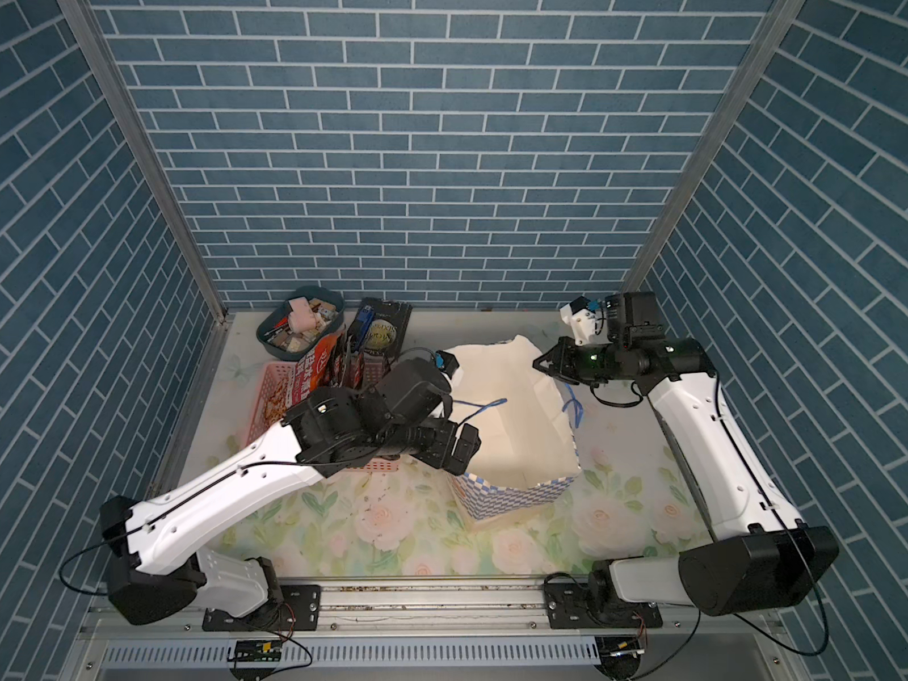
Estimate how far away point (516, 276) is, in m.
1.19
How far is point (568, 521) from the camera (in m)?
0.86
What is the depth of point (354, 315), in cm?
120.6
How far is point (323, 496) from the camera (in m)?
0.89
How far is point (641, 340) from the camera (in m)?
0.58
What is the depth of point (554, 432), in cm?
72.6
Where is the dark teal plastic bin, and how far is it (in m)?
(279, 333), 1.143 m
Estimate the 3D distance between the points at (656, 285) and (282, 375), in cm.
99.1
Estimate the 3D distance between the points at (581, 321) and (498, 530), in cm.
45.3
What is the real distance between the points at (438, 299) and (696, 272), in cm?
63.5
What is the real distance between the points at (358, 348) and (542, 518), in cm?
59.6
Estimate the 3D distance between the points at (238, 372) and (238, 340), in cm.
12.6
